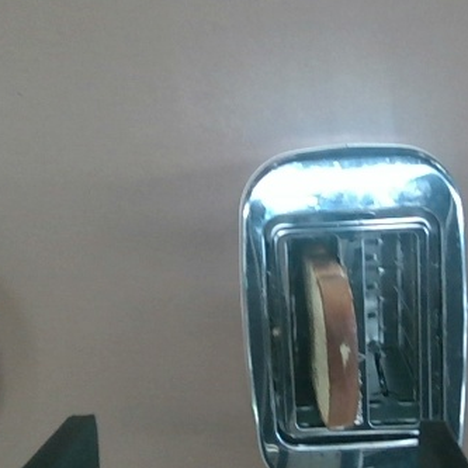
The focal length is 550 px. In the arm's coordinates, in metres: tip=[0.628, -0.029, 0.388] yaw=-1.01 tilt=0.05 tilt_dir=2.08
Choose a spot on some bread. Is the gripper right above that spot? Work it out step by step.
Bread: at (329, 295)
Spot straight below the gripper: (297, 283)
Offset right in the image ≈ 0.022 m
Offset up in the image ≈ 0.003 m
Image right, in the arm's axes = (cos(yaw), sin(yaw)) = (cos(-1.01), sin(-1.01)) = (0.532, -0.847)
Image up, in the arm's axes = (-sin(yaw), cos(yaw)) = (0.847, 0.532)
Move = offset right * image right + offset up * image up = 0.022 * (0.532, -0.847) + 0.003 * (0.847, 0.532) = (0.014, -0.017) m
Target = tip + move = (0.628, -0.029) + (0.014, -0.017) = (0.642, -0.046) m
Distance to move = sqrt(0.014^2 + (-0.017)^2) = 0.022 m
Lined up (within 0.02 m)? 0.022 >= 0.02, so no
